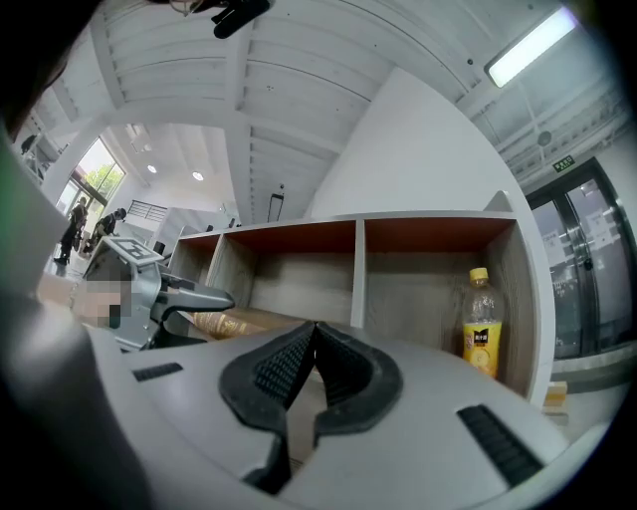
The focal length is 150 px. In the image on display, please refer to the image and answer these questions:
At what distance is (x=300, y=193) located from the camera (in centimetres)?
245.2

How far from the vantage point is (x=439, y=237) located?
21.2 centimetres

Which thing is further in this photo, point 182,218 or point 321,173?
point 182,218

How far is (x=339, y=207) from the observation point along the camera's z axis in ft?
3.82

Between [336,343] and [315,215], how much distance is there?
193.5cm

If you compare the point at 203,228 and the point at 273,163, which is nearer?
the point at 273,163

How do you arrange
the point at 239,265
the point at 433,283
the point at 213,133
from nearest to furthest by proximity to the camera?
the point at 433,283 < the point at 239,265 < the point at 213,133

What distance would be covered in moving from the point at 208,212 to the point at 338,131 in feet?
14.56

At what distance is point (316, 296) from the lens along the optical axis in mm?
319

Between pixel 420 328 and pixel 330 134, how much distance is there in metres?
1.83

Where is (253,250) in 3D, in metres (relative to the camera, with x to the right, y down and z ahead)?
(-0.184, 0.000, 0.400)

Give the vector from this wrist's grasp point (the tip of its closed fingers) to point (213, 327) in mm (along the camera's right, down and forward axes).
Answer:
(-151, 62, 76)

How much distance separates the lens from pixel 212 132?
2.50 meters

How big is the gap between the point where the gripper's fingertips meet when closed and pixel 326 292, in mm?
212

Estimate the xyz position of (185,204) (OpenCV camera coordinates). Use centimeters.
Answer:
(-493.3, -169.9, 434.0)

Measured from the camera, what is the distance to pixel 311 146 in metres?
1.63

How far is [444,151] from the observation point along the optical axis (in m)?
0.36

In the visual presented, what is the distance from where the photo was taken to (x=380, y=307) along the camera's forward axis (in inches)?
10.34

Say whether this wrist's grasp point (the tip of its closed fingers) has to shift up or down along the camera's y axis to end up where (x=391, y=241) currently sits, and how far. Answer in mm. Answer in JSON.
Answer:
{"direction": "up", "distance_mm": 69}

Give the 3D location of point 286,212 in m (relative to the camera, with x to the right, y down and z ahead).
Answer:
(-0.679, -0.784, 3.004)

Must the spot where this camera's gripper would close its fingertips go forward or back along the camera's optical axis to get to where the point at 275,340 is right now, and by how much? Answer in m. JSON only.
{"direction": "back", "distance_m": 0.031}

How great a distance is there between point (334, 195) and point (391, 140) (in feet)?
2.47

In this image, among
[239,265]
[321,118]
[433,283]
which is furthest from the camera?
[321,118]

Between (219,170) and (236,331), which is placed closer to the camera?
(236,331)

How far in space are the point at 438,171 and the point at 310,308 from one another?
565 millimetres

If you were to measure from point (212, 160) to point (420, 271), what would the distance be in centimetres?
504.2

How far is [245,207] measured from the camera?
9.119 ft
